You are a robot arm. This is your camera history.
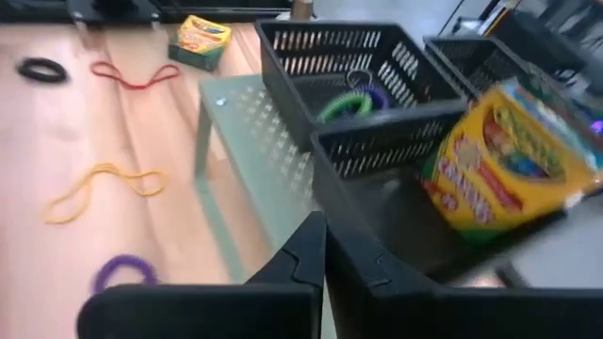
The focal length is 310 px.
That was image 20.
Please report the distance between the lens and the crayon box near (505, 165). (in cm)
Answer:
19.1
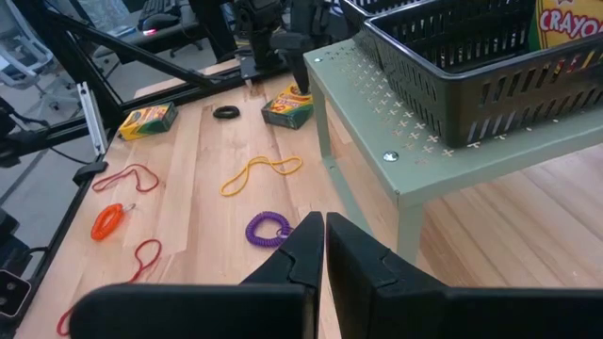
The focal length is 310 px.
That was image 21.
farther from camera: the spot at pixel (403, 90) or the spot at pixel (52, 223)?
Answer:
spot at pixel (52, 223)
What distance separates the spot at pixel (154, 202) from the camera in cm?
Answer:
44.7
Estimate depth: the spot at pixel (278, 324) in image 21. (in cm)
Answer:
3.6
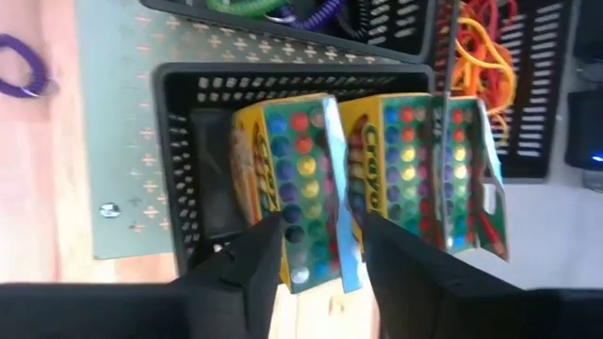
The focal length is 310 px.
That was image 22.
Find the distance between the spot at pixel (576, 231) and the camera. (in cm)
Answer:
199.7
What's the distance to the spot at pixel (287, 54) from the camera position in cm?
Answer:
20.2
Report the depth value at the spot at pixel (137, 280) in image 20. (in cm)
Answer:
29.5
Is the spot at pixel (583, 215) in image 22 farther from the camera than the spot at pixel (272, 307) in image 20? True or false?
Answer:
True
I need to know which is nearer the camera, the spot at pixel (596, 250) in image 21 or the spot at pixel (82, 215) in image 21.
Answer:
spot at pixel (596, 250) in image 21
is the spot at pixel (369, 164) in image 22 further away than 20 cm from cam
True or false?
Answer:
False
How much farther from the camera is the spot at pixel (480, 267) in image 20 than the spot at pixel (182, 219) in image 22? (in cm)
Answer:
2.7
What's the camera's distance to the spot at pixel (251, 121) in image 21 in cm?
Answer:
55.3
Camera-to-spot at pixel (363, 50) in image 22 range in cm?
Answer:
16.6
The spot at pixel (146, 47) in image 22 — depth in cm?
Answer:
17.3
